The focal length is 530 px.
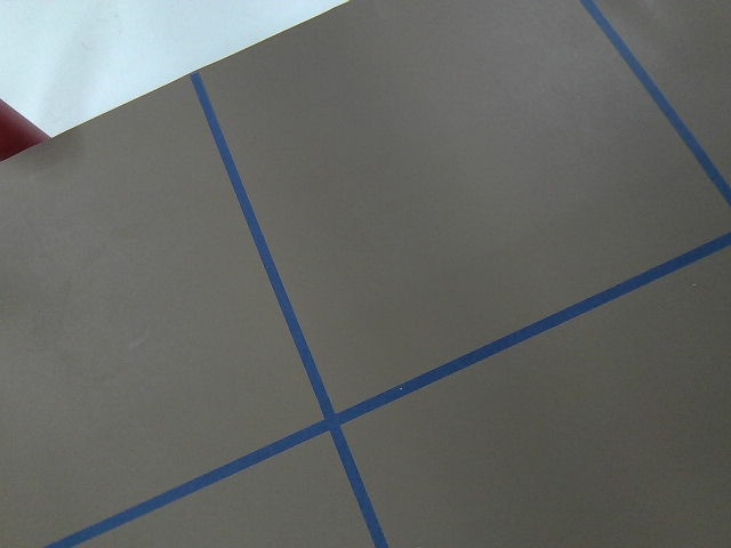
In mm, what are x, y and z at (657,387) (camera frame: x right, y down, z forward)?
(239, 91, 433)

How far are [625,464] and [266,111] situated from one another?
0.460 meters

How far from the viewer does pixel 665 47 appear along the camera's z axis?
509 mm

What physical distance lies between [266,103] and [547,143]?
11.10 inches

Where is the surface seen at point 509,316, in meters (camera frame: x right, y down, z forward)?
(0.126, 0.035, 0.461)

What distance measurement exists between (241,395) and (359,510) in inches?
5.55

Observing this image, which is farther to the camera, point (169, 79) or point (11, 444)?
point (169, 79)

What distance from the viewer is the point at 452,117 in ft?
1.695

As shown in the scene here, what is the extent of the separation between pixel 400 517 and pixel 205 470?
0.565 ft

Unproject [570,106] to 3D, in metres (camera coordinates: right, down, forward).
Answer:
(0.195, -0.162, 0.505)

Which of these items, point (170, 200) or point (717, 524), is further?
point (170, 200)

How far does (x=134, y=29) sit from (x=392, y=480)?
643 mm

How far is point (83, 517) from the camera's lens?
46.2 centimetres

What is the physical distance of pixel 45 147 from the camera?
1.854 feet

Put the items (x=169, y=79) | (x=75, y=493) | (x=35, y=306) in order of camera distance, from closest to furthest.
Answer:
(x=75, y=493) < (x=35, y=306) < (x=169, y=79)

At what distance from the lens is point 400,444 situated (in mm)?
446

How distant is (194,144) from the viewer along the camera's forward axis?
1.784 feet

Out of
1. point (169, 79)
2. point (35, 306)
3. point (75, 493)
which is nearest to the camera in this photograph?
point (75, 493)

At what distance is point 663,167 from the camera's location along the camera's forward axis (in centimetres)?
47.9

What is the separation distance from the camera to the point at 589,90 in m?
0.507

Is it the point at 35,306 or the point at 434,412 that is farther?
the point at 35,306

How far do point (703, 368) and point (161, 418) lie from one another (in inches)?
18.27

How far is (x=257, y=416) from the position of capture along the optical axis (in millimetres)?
466
